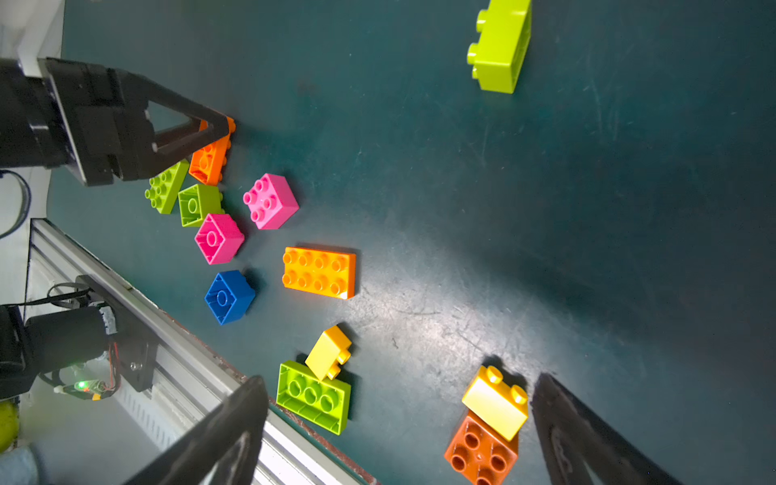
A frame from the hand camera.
<question>A curtain drawn sideways across the camera's view hides the lime green brick at (313, 398) sooner than the orange brick at (481, 455). Was it drawn from the left or right?</question>
<answer>left</answer>
<question>Put a dot at the midpoint of the lime green brick at (313, 398) and the orange brick at (481, 455): is the lime green brick at (313, 398) to the dot's left or right?</question>
<answer>left</answer>
<question>In OpenGL-style texture coordinates with v = 0 at the bottom of the image, which has the smaller v, the lime green brick at (313, 398) or the pink brick at (270, 201)?</question>
<answer>the lime green brick</answer>
